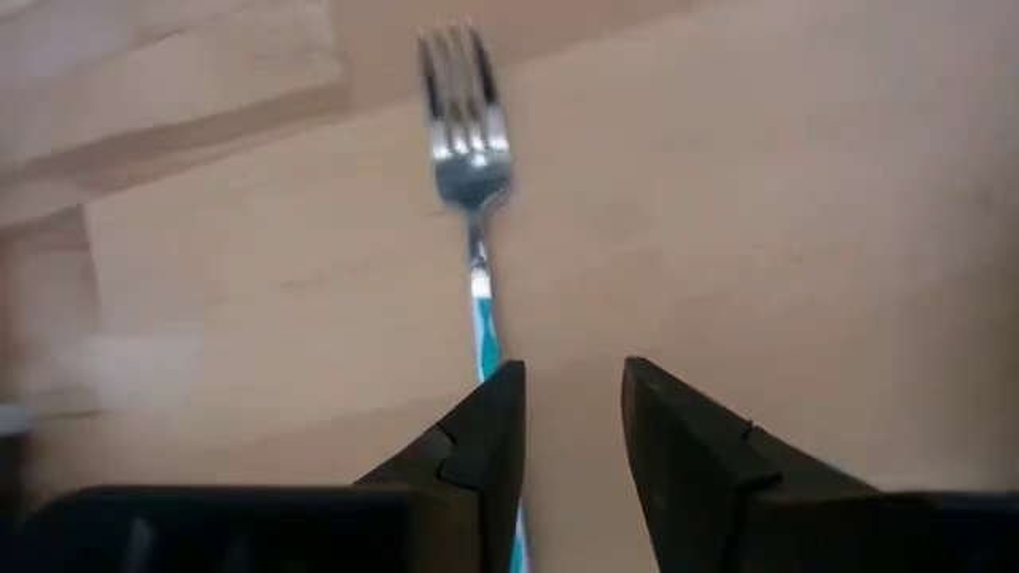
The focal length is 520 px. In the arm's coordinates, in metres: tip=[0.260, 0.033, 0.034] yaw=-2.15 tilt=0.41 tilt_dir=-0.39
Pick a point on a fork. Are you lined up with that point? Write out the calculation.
Fork: at (464, 152)
Going straight down, the gripper lands at: (561, 363)
Error right in the picture ≈ -0.029 m
Error up in the picture ≈ 0.067 m
Picture right, in the arm's axes = (cos(yaw), sin(yaw)) = (cos(-2.15), sin(-2.15)) = (-0.547, -0.837)
Picture up, in the arm's axes = (-sin(yaw), cos(yaw)) = (0.837, -0.547)
Move = error right × picture right + error up × picture up = -0.029 × (-0.547, -0.837) + 0.067 × (0.837, -0.547) = (0.072, -0.012) m
Target = tip + move = (0.260, 0.033) + (0.072, -0.012) = (0.332, 0.021) m
Length of the move = √(0.072² + (-0.012)²) = 0.073 m
Lined up (within 0.02 m)? 0.073 ≥ 0.02, so no
